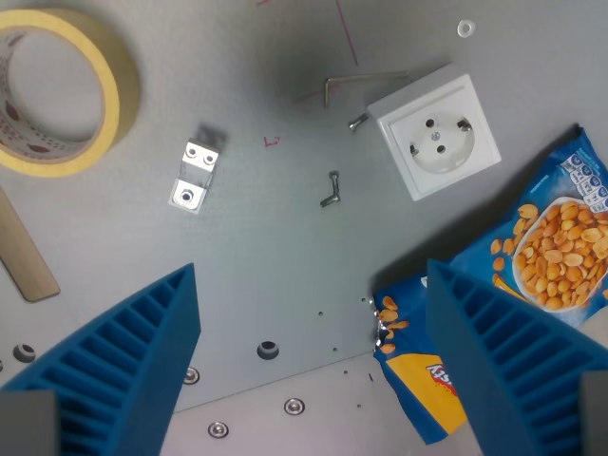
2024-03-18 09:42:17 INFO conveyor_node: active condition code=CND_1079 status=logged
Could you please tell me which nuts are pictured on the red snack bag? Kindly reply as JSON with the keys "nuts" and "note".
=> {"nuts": "peanuts", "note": "The snack bag is mainly blue, not red."}
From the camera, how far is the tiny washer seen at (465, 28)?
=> About 38.3cm.
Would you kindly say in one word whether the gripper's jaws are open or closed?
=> Open
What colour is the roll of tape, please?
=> Yellow
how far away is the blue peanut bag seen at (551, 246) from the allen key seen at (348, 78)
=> About 18.6cm.
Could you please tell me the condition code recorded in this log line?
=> CND_1079
